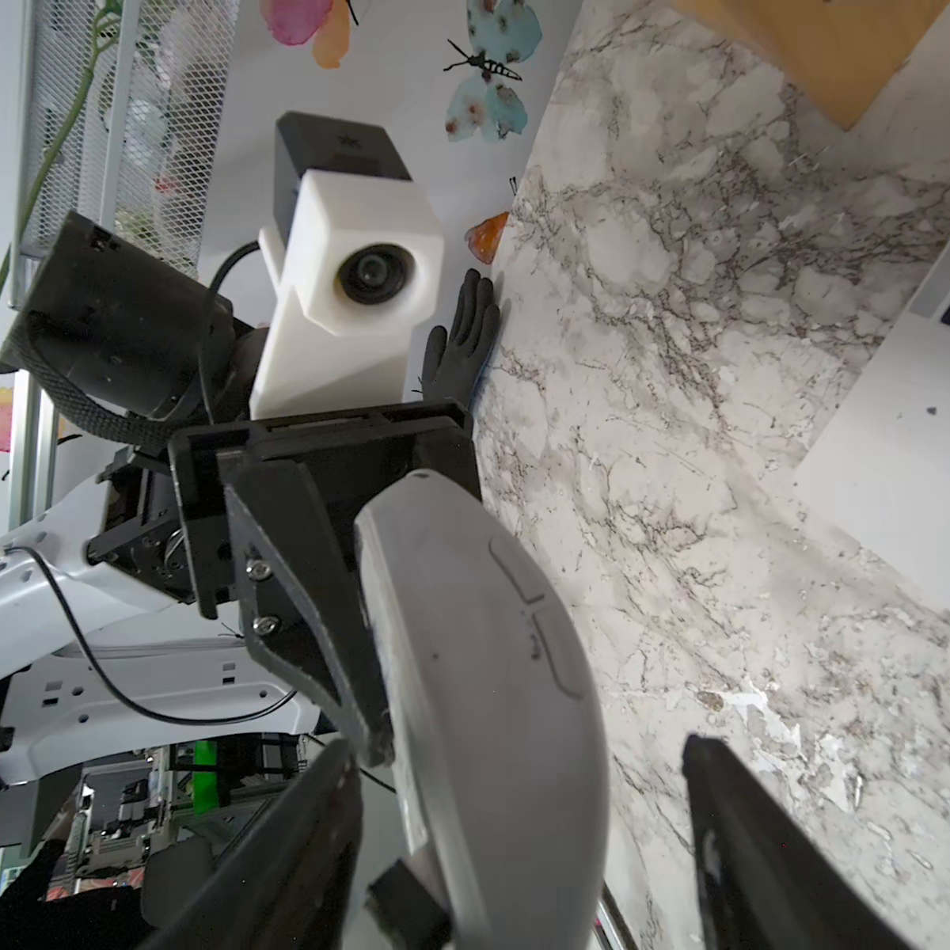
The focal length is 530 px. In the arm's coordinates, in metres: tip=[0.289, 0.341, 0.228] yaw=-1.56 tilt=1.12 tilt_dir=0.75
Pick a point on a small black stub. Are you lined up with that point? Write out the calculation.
Small black stub: pixel (404, 905)
Going straight down, the gripper lands at: (538, 780)
Error right in the picture ≈ -0.004 m
Error up in the picture ≈ -0.015 m
Picture right, in the arm's axes = (cos(yaw), sin(yaw)) = (cos(-1.56), sin(-1.56)) = (0.011, -1.000)
Picture up, in the arm's axes = (-sin(yaw), cos(yaw)) = (1.000, 0.011)
Move = error right · picture right + error up · picture up = -0.004 · (0.011, -1.000) + (-0.015) · (1.000, 0.011) = (-0.015, 0.004) m
Goal = tip + move = (0.289, 0.341) + (-0.015, 0.004) = (0.274, 0.345) m
Distance to move = √((-0.015)² + 0.004²) = 0.016 m
Lined up (within 0.02 m)? 0.016 < 0.02, so yes
